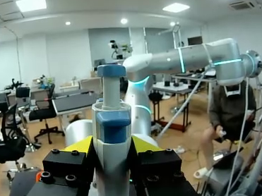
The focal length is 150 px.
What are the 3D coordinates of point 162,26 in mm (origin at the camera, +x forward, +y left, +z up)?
(6027, -1496, 3120)

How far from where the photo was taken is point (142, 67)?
57.2cm

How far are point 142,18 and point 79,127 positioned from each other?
16.226 feet

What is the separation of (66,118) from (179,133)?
5.832 feet

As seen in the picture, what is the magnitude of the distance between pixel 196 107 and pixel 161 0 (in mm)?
2766

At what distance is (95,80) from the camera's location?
4.900 metres

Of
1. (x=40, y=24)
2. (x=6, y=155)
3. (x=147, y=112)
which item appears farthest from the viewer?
(x=40, y=24)

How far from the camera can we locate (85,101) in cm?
198.7

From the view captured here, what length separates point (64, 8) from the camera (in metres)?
2.810

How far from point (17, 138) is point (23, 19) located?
2936mm

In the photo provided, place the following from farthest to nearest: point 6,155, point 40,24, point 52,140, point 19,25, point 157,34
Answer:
point 157,34 → point 40,24 → point 19,25 → point 52,140 → point 6,155

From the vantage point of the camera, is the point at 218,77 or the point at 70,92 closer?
the point at 218,77

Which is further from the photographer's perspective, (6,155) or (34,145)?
(34,145)

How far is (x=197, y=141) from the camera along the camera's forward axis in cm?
209.3

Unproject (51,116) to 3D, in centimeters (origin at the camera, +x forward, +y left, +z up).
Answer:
(224.2, 131.3, -34.3)

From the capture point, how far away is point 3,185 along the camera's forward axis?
1089 mm

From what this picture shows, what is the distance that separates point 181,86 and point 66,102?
1.848 metres

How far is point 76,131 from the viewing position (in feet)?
1.028

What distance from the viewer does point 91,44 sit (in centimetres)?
506.1

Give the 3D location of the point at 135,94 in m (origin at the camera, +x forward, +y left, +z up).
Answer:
(0.556, -0.018, 0.011)

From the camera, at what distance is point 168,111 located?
3.464m

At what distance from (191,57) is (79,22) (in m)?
4.378

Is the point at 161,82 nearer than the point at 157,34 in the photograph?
Yes
